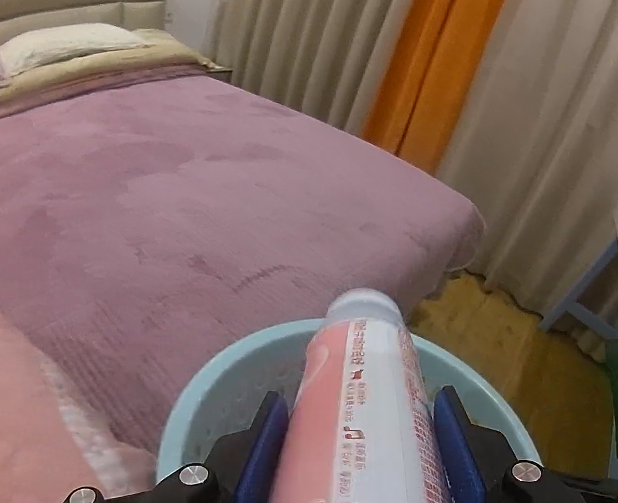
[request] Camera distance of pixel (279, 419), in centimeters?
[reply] The depth is 9.8 centimeters.
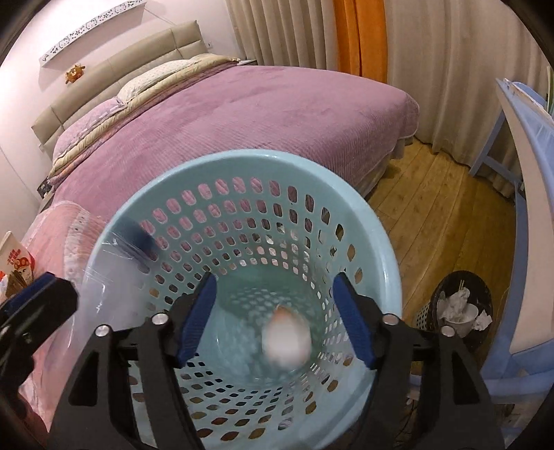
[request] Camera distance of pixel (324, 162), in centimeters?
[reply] The depth is 51.9 centimeters.
